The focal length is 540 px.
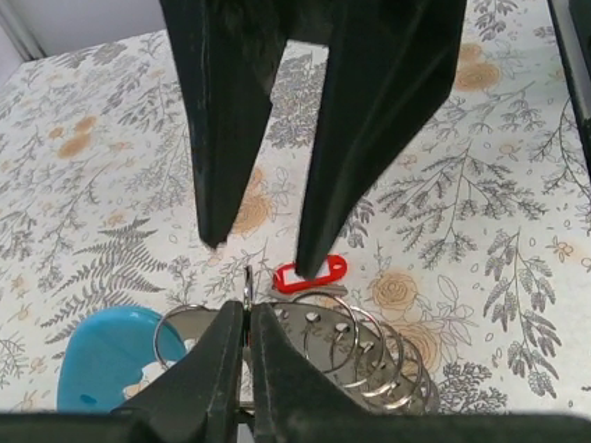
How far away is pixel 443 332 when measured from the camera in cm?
29.8

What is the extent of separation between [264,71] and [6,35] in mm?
825

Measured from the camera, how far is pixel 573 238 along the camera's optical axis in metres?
0.32

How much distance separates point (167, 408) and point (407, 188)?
327 mm

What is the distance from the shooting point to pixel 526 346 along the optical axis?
28.0 centimetres

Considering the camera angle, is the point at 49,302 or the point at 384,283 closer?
the point at 384,283

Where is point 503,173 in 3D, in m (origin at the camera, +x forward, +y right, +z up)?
(0.369, 0.137, 0.031)

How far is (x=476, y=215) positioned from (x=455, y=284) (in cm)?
5.6

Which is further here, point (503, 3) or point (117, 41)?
point (117, 41)

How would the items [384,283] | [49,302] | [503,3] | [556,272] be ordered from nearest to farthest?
[556,272] → [384,283] → [49,302] → [503,3]

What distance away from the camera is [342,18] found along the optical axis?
4.86 inches

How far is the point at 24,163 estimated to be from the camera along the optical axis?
580 mm

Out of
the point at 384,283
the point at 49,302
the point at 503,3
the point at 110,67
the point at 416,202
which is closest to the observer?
the point at 384,283

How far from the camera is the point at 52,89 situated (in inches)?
27.59

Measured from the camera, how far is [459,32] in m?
0.15

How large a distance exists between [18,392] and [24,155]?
33.1 centimetres

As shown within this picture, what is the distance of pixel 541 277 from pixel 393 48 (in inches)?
8.92

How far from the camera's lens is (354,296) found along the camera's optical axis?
33.2cm

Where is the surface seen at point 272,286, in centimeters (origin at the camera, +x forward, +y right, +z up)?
(35.6, -1.5, -4.3)

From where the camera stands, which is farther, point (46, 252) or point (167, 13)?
point (46, 252)

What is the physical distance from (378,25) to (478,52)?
0.39m

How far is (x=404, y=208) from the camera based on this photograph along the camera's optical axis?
0.37m

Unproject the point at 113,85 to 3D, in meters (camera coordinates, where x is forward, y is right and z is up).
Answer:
(0.653, -0.222, 0.165)
